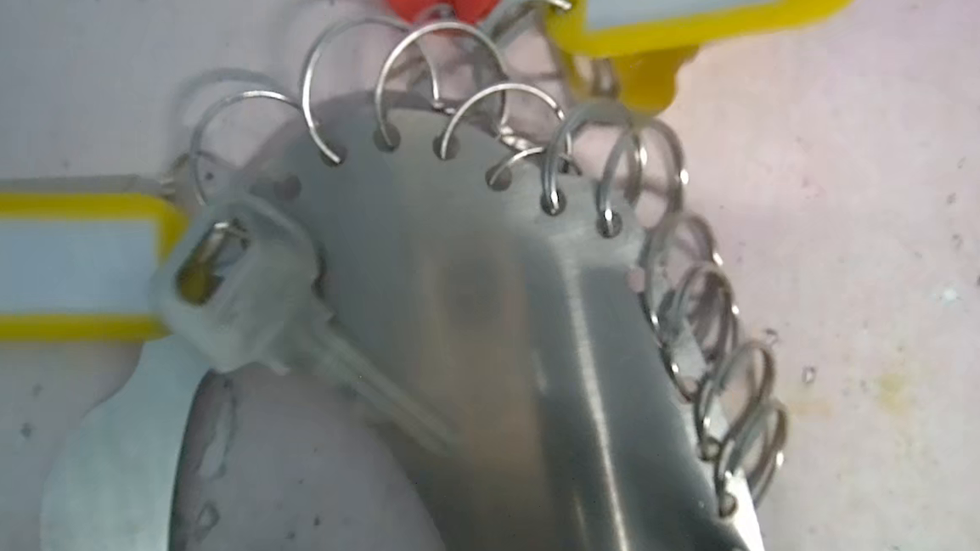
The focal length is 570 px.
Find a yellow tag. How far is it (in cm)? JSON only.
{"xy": [5, 265], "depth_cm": 9.2}
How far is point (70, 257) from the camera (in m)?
0.094
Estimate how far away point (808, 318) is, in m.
0.110
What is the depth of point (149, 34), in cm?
9.4
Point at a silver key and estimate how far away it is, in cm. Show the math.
Location: (232, 289)
Endpoints: (187, 233), (421, 446)
Apparent span = √((421 - 187)² + (446 - 233)²) = 316 px
Actual span ≈ 5.1 cm
Depth = focal length × actual span / apparent span = 570 × 5.1 / 316 = 9.2 cm
